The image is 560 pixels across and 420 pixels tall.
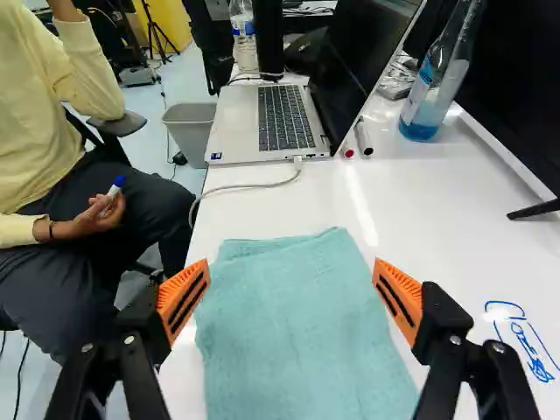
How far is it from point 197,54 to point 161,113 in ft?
6.116

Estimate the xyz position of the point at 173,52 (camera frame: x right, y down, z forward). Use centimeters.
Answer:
(-181.2, -264.6, 327.8)

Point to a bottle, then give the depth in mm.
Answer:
(433,82), 338 mm

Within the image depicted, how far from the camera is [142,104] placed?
7.265 ft

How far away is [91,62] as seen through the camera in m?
0.470

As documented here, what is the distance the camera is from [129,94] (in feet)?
7.853

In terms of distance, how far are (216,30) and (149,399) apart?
3.744 ft

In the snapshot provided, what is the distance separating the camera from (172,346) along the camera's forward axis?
0.201 m

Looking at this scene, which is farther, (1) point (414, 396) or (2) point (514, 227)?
(2) point (514, 227)

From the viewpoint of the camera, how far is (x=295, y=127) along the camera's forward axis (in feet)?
1.380

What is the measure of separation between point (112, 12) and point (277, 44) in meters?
3.302

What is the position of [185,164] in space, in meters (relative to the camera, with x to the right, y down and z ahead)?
(-0.777, -0.407, 1.584)

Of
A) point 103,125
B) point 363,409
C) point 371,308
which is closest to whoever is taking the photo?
point 363,409

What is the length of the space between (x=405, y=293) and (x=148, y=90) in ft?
10.700

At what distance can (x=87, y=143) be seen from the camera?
0.723 meters

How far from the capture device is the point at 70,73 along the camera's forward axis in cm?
47.6

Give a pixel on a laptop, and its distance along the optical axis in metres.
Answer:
[285, 117], 0.444 metres

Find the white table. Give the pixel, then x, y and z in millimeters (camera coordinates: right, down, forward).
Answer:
(420, 211), at (194, -11, 302)

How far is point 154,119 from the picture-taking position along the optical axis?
6.611 feet

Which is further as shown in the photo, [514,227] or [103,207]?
[103,207]

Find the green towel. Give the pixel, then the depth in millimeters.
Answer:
[297, 324], 200 millimeters
